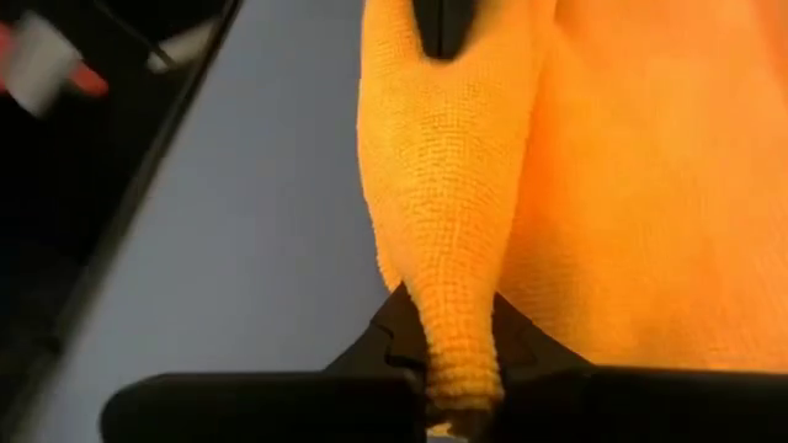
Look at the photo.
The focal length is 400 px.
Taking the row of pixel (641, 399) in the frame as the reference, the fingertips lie above it.
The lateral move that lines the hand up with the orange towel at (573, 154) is 0.05 m to the right.
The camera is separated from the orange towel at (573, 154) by 0.13 m.
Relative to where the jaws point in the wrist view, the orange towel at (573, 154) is 0.03 m up.
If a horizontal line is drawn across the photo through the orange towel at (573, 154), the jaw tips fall below it.
